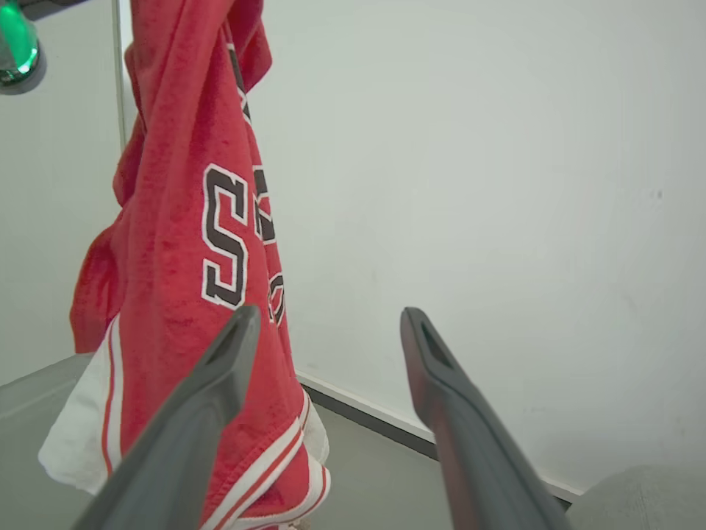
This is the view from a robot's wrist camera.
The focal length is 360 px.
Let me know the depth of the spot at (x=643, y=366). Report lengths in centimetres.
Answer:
55.2 cm.
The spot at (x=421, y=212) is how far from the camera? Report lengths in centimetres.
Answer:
66.9 cm.
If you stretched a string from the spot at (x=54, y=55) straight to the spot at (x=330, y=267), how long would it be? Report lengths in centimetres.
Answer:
68.4 cm.
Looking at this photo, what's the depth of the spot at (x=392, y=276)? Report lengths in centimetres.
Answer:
72.0 cm.
